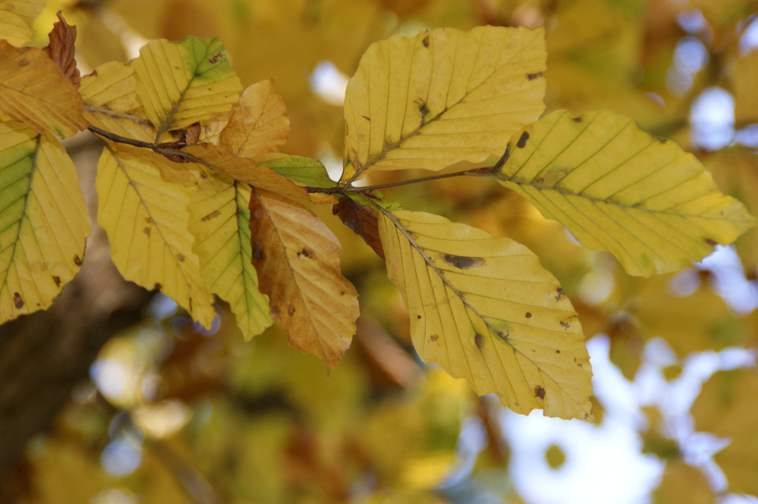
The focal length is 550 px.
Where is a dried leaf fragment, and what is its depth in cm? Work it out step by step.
Position in the image: (64, 48)
Edge pixels: (58, 11), (74, 86)
Size in the image = √((74 − 58)² + (86 − 11)²) = 77 px
True size ≈ 2.1 cm
Distance = focal length × true size / size in the image = 550 × 2.1 / 77 = 15.0 cm
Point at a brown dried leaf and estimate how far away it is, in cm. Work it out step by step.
Position in the image: (301, 275)
Edge pixels: (264, 190), (338, 360)
Size in the image = √((338 − 264)² + (360 − 190)²) = 185 px
True size ≈ 5.5 cm
Distance = focal length × true size / size in the image = 550 × 5.5 / 185 = 16.4 cm
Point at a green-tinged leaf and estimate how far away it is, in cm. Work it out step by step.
Position in the image: (488, 314)
Edge pixels: (382, 212), (591, 412)
Size in the image = √((591 − 382)² + (412 − 212)²) = 289 px
True size ≈ 8.1 cm
Distance = focal length × true size / size in the image = 550 × 8.1 / 289 = 15.4 cm
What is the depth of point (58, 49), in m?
0.151
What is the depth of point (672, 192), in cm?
14.7
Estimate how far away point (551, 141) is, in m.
0.148
